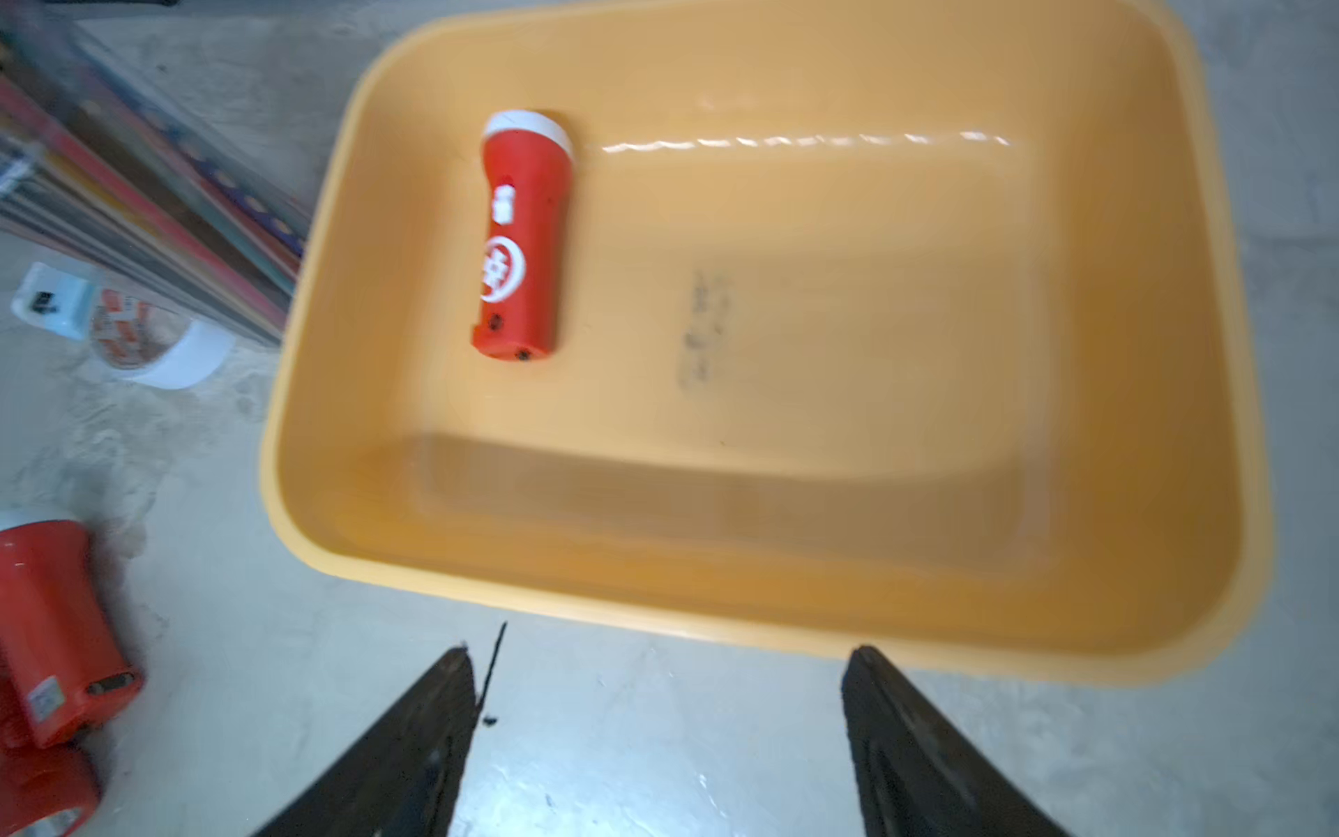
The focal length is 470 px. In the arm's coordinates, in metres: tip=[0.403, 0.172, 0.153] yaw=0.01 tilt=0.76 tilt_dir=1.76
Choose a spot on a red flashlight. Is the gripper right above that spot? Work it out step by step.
Red flashlight: at (527, 146)
Where the gripper would land: (695, 636)
Error right in the picture ≈ -0.086 m
Error up in the picture ≈ 0.213 m
Picture right, in the arm's axes = (cos(yaw), sin(yaw)) = (cos(0.01), sin(0.01)) = (1.000, 0.010)
Picture up, in the arm's axes = (-sin(yaw), cos(yaw)) = (-0.010, 1.000)
Move = error right × picture right + error up × picture up = -0.086 × (1.000, 0.010) + 0.213 × (-0.010, 1.000) = (-0.088, 0.212) m
Target = tip + move = (0.403, 0.172) + (-0.088, 0.212) = (0.315, 0.384) m
Length of the move = √((-0.088)² + 0.212²) = 0.230 m
Lined up (within 0.02 m)? 0.230 ≥ 0.02, so no
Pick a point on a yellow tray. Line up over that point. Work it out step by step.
Yellow tray: at (886, 413)
Where the gripper would land: (695, 636)
Error right in the picture ≈ 0.088 m
Error up in the picture ≈ 0.087 m
Picture right, in the arm's axes = (cos(yaw), sin(yaw)) = (cos(0.01), sin(0.01)) = (1.000, 0.010)
Picture up, in the arm's axes = (-sin(yaw), cos(yaw)) = (-0.010, 1.000)
Move = error right × picture right + error up × picture up = 0.088 × (1.000, 0.010) + 0.087 × (-0.010, 1.000) = (0.087, 0.088) m
Target = tip + move = (0.403, 0.172) + (0.087, 0.088) = (0.490, 0.260) m
Length of the move = √(0.087² + 0.088²) = 0.124 m
Already lined up (within 0.02 m)? 0.124 ≥ 0.02, so no
